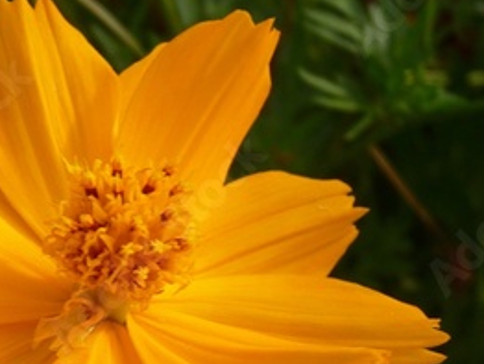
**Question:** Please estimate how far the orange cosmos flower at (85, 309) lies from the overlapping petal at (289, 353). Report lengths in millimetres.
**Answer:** About 21 millimetres.

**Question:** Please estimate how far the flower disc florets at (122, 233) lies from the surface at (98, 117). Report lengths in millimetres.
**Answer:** About 11 millimetres.

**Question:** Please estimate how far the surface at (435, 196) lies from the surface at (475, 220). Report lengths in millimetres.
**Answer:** About 7 millimetres.

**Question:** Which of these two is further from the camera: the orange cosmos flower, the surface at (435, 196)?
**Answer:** The surface at (435, 196).

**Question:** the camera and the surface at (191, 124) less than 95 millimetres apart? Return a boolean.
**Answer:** False

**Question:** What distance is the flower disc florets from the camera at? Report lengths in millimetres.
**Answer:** Somewhere near 159 millimetres.

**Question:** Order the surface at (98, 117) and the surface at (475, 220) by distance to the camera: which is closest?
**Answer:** The surface at (98, 117) is in front.

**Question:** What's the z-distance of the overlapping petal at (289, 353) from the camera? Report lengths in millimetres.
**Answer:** Somewhere near 149 millimetres.

